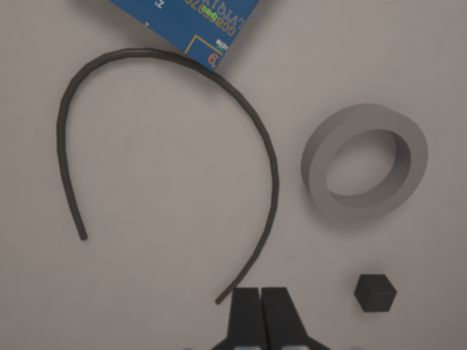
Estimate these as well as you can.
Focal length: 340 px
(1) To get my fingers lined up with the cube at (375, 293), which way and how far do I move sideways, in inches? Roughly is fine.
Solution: Right 6in
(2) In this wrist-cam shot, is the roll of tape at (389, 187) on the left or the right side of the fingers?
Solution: Right
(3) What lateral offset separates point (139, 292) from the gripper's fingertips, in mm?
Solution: Left 103mm
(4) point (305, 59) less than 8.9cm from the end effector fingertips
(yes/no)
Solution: No
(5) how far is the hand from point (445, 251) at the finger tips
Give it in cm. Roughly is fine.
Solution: About 35cm
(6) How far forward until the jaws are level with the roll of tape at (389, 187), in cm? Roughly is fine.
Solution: About 20cm
